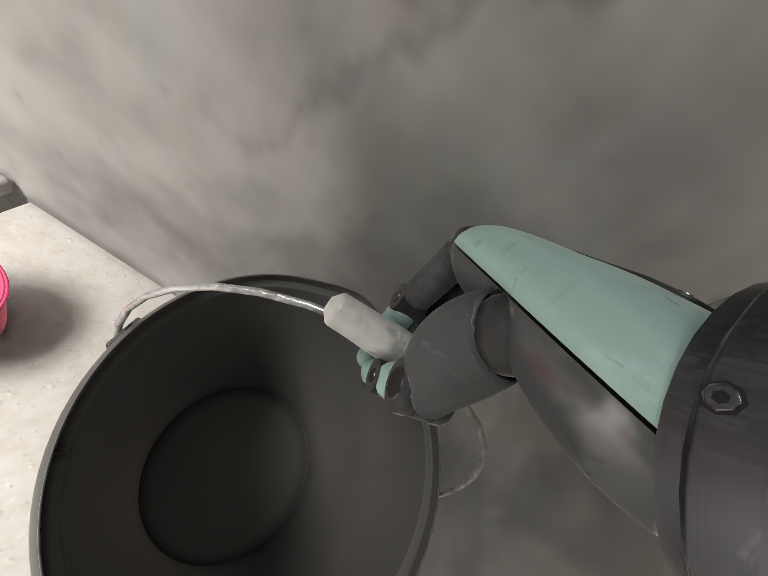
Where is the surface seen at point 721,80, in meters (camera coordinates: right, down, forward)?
(0.212, -0.130, 0.184)

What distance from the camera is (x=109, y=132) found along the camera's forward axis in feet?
1.145

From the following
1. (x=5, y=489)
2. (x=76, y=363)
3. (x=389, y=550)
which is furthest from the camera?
(x=76, y=363)

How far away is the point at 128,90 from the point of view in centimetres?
30.7

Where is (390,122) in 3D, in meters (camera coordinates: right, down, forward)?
(0.006, -0.143, 0.254)

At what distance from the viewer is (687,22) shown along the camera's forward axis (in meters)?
0.174

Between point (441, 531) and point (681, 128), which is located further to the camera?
point (441, 531)

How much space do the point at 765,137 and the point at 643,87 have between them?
0.086m

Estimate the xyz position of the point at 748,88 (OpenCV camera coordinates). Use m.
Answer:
(0.228, -0.125, 0.183)

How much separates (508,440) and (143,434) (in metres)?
0.406

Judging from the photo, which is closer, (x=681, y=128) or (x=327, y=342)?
(x=681, y=128)

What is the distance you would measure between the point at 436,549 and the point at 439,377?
37.9cm

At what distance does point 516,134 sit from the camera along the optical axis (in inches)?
9.19

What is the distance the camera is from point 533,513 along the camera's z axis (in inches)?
11.07

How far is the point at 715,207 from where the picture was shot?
0.226 metres

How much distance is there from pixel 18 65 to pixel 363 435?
0.578 m

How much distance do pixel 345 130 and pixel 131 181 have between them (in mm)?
323

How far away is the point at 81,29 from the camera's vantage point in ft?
0.922

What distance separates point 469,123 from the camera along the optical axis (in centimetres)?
23.8

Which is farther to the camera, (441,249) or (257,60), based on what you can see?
(257,60)

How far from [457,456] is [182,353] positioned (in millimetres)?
358

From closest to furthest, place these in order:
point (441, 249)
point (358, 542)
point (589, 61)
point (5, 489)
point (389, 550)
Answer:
1. point (441, 249)
2. point (589, 61)
3. point (389, 550)
4. point (358, 542)
5. point (5, 489)

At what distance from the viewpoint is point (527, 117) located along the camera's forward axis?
224 mm
